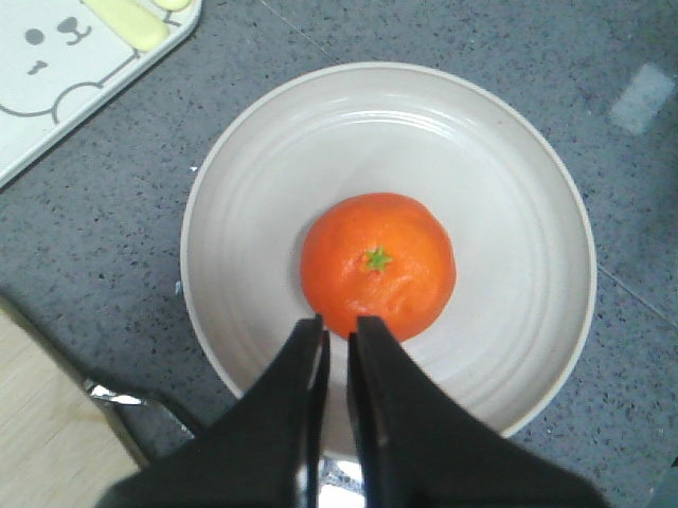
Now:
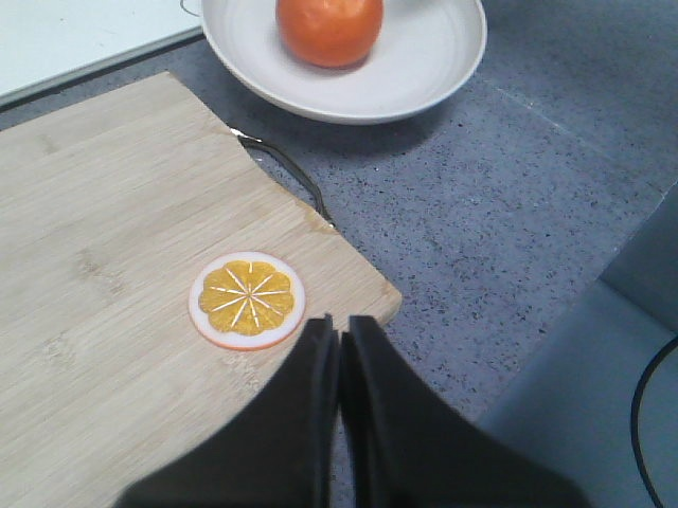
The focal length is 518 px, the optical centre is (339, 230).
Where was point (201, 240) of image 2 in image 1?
out of view
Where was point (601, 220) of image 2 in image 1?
[637, 445]
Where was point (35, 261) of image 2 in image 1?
out of view
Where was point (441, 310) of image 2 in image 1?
out of view
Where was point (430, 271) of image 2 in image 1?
out of view
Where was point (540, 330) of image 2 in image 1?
out of view
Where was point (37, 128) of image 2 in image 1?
out of view
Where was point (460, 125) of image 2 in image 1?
hidden
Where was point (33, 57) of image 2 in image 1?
out of view
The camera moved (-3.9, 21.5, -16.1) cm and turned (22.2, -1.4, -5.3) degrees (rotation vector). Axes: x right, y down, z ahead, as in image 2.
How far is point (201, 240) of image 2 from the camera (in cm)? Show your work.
Match in image 1: out of view, so can't triangulate
Depth by eye ~ 28.9 cm
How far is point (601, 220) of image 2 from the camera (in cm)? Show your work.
Match in image 1: (637, 445)
Lens distortion: small
Without the rotation = (637, 445) rotated by (-22.2, 1.4, 5.3) degrees = (714, 793)
Parallax in y = 793 - 220 = 573 px
Pixels from centre = 793 - 230 = 563 px
Depth = (focal length * move down - pixels from centre * move ahead) / parallax = (518 * 21.5 - 563 * (-16.1)) / 573 = (11137 - (-9064.3)) / 573 = 20201.3 / 573 = 35.3 cm
